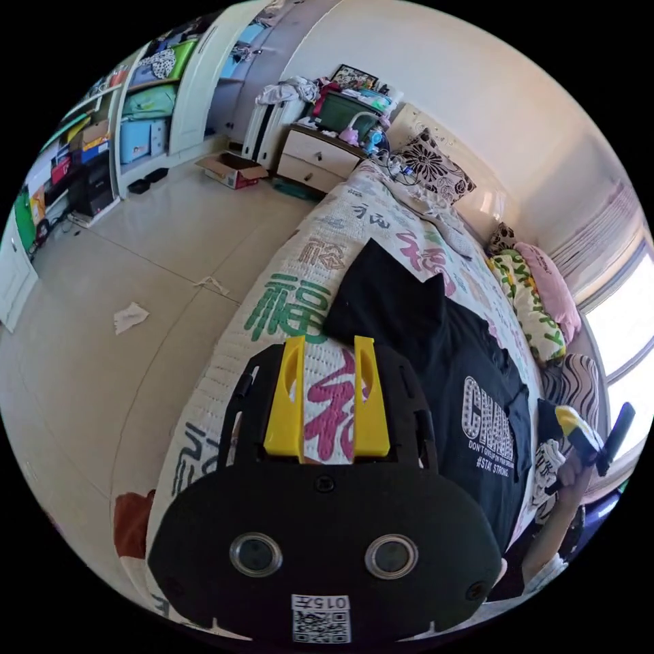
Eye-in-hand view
distance camera the surface at (180, 385)
Use centimetres. Leave out the unit.
51.8
From the camera, how far is the surface at (368, 419)? Use centimetres. Leave out the unit.
7.0
distance from camera to the surface at (477, 417)? Use centimetres. Leave out the unit.
26.7
Is the surface at (471, 447) nearer to the camera than the surface at (270, 231), or the other way round?
surface at (471, 447)
Looking at this photo, what's the depth of the surface at (367, 282)? Use centimetres. Leave out the unit.
29.9
Camera-to-surface at (473, 234) range? Use centimetres. Leave out the unit.
145.5
Determine the distance from the surface at (180, 385) to the surface at (477, 417). Use centimetres. Leave out the unit.
81.7
